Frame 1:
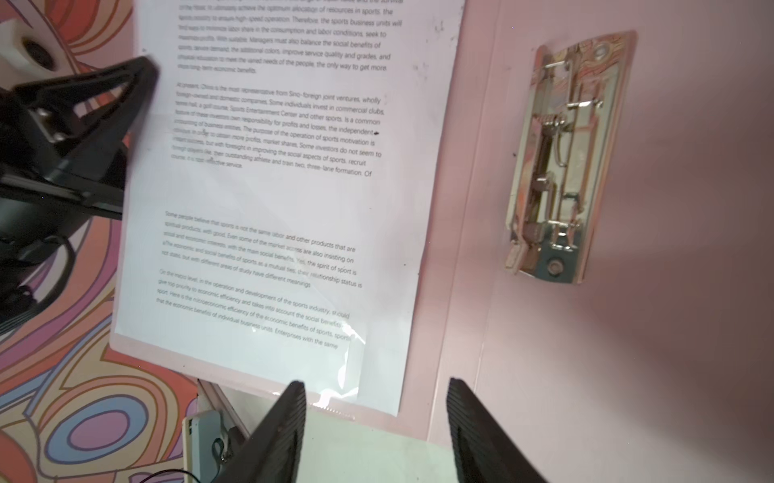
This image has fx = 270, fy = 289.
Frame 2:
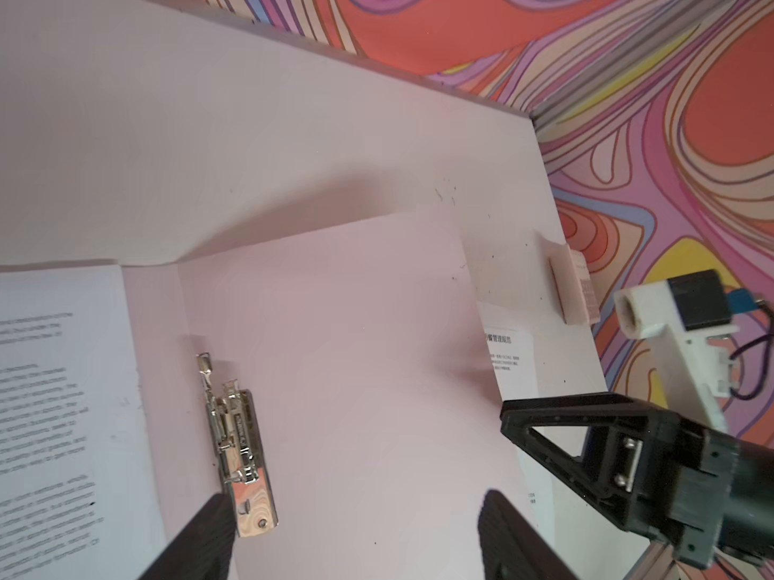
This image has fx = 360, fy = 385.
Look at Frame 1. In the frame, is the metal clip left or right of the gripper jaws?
Right.
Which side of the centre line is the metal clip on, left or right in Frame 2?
Left.
